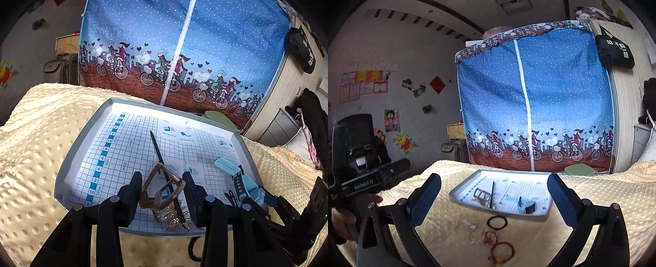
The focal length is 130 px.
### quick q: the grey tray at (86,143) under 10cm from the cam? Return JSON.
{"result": false}

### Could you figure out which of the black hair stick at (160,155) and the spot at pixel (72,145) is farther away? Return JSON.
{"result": "black hair stick at (160,155)"}

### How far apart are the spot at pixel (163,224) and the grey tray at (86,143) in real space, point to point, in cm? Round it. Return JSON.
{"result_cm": 17}

